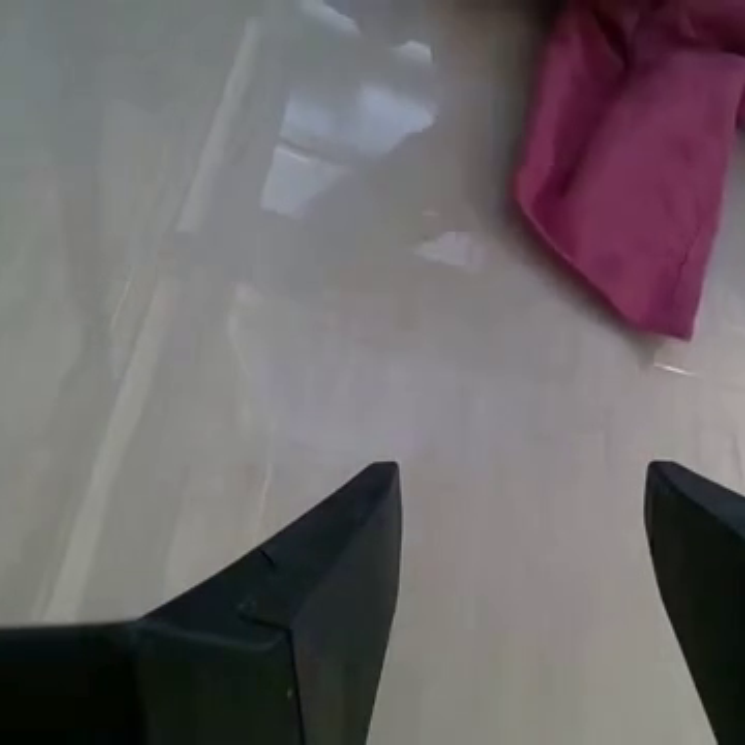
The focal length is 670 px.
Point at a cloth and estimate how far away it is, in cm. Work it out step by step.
Location: (665, 71)
Endpoints: (538, 82), (726, 163)
Apparent size = sqrt((726 - 538)^2 + (163 - 82)^2) = 205 px
Actual size ≈ 10.5 cm
Distance = focal length * actual size / apparent size = 670 * 10.5 / 205 = 34.3 cm
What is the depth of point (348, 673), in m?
0.074
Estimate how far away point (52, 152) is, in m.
0.227
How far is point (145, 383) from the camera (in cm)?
20.5
